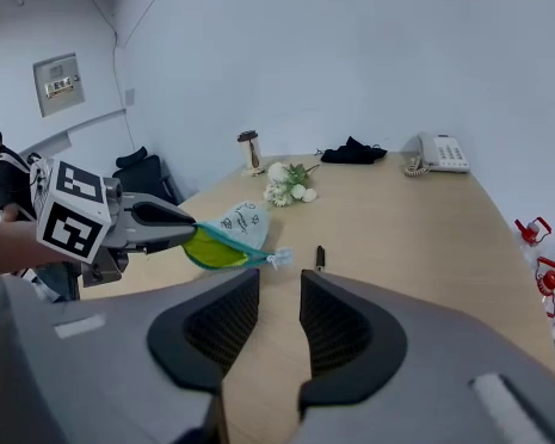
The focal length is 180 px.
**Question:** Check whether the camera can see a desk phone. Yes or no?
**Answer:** yes

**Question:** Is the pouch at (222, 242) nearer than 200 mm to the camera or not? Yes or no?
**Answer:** no

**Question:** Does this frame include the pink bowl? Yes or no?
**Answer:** no

